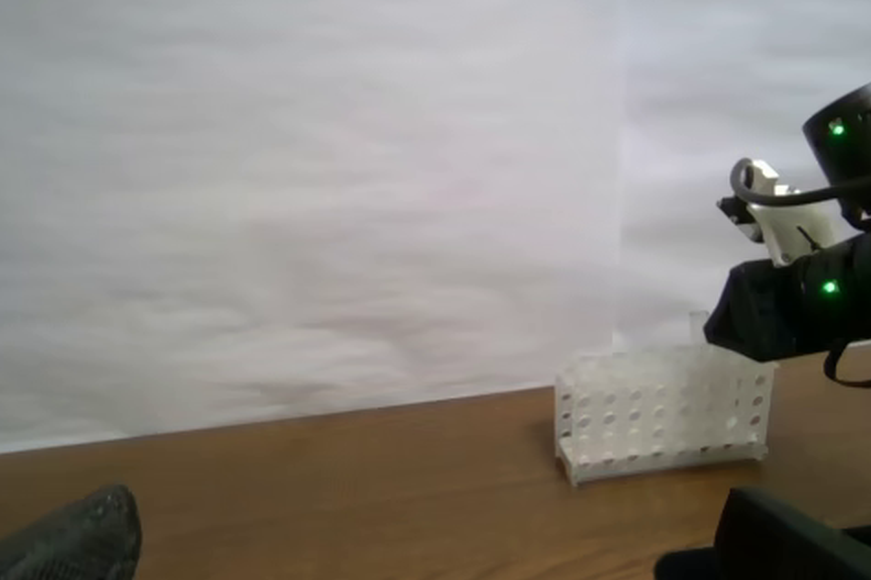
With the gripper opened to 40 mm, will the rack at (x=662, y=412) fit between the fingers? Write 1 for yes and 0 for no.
0
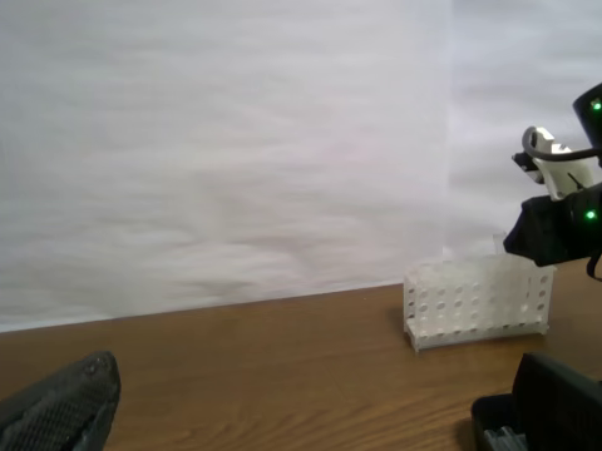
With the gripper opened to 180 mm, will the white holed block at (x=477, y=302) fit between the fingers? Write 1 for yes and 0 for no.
1
